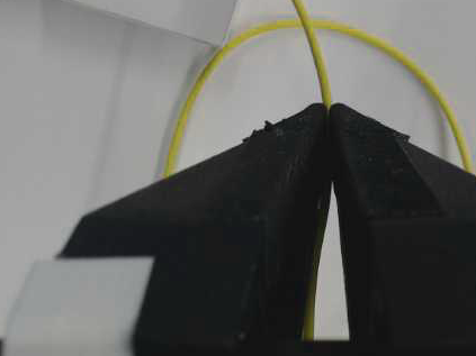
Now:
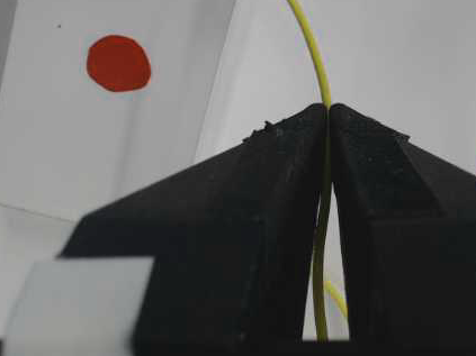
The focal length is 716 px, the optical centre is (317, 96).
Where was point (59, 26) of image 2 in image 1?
out of view
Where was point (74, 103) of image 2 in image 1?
out of view
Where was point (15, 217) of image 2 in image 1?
[53, 26]
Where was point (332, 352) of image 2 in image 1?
on the gripper
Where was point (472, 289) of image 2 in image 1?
on the gripper
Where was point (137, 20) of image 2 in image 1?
out of view
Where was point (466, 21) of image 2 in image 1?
out of view
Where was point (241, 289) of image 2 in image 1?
on the gripper
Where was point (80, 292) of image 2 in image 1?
on the gripper
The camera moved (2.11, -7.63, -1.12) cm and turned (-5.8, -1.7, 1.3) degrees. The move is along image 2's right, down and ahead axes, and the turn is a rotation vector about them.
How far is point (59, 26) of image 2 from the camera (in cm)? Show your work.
Match in image 1: out of view, so can't triangulate
Estimated depth ≈ 18.9 cm
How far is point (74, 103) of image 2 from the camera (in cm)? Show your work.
Match in image 1: out of view, so can't triangulate
Estimated depth ≈ 19.4 cm
